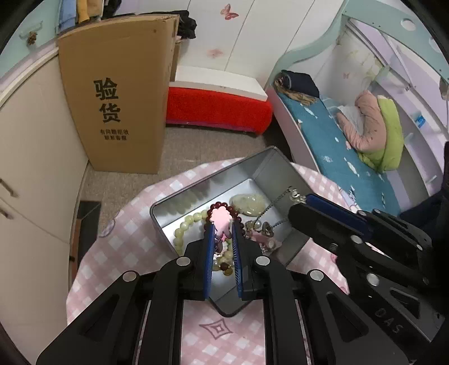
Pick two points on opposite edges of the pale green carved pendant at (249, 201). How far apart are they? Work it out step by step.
True size ~ 2.9 cm
Opposite edges: (249, 193), (249, 216)
Size in pixels = 216 - 193 = 23 px
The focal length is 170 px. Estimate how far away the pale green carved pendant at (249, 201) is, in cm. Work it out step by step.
Depth = focal length * true size / size in pixels = 170 * 2.9 / 23 = 21.4 cm
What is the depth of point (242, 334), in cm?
13.4
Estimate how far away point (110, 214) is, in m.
0.801
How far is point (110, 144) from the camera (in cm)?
73.2
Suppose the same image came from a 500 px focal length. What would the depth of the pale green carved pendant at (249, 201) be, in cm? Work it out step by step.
Depth = focal length * true size / size in pixels = 500 * 2.9 / 23 = 63.0 cm
